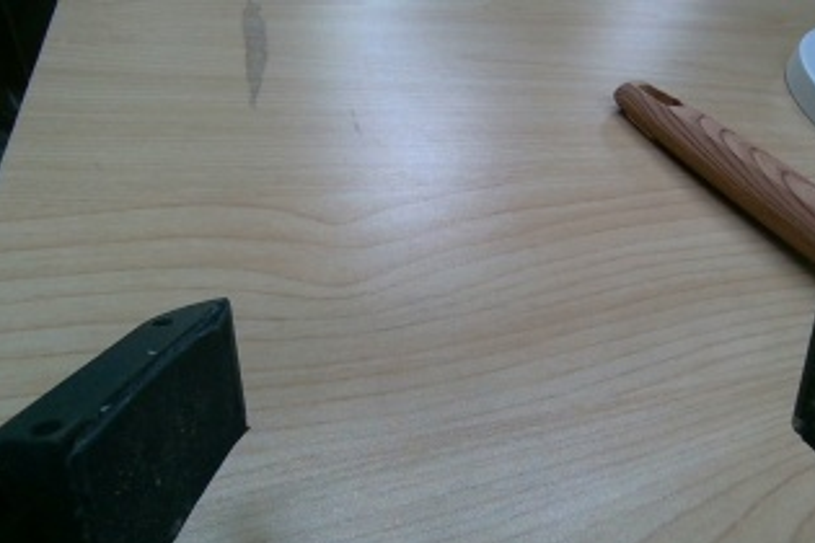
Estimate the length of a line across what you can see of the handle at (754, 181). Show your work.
Actual size ≈ 2.0 cm
Endpoints: (738, 206), (771, 156)
Size in the image = √((771 - 738)² + (206 - 156)²) = 60 px
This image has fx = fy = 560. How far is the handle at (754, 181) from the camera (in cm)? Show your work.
Distance from the camera = focal length × actual size / size in the image = 560 × 2.0 / 60 = 18.7 cm
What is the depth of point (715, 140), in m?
0.206
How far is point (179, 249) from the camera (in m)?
0.151
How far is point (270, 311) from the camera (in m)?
0.142
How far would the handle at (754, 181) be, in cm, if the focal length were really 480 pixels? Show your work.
Distance from the camera = focal length × actual size / size in the image = 480 × 2.0 / 60 = 16.0 cm
